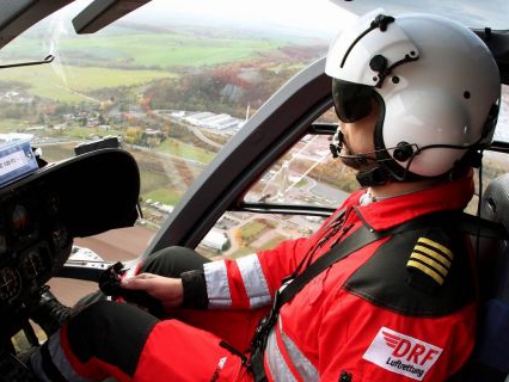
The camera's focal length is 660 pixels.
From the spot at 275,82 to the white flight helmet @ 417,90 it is 0.955 m.
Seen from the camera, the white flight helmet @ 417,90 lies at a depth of 1.072 m.
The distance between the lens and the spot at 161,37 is 1.972 m.
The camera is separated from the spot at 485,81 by 1.079 m.
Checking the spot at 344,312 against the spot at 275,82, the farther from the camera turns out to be the spot at 275,82.
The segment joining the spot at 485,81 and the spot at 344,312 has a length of 0.441 m.
